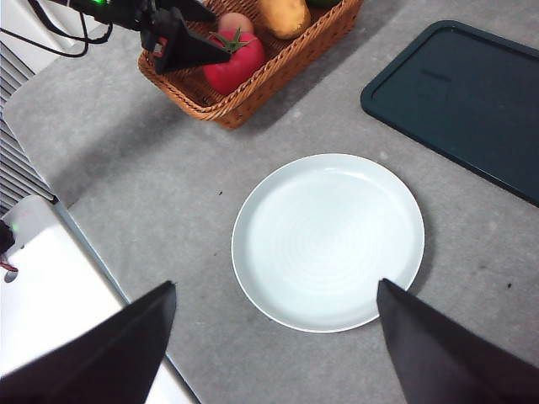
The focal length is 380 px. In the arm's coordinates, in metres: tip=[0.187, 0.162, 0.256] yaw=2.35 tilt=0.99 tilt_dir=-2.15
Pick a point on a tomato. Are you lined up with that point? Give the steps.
Tomato: pixel (240, 61)
Where the gripper would land if lowered straight down: (362, 390)
Offset right in the picture ≈ -0.097 m
Offset up in the picture ≈ 0.359 m
Picture right, in the arm's axes = (cos(yaw), sin(yaw)) = (cos(2.35), sin(2.35)) = (-0.703, 0.711)
Picture up, in the arm's axes = (-sin(yaw), cos(yaw)) = (-0.711, -0.703)
Move = offset right × picture right + offset up × picture up = -0.097 × (-0.703, 0.711) + 0.359 × (-0.711, -0.703) = (-0.187, -0.321) m
Target = tip + move = (0.187, 0.162) + (-0.187, -0.321) = (0.000, -0.159) m
Length of the move = √((-0.187)² + (-0.321)²) = 0.371 m
Lined up (within 0.02 m)? 0.371 ≥ 0.02, so no
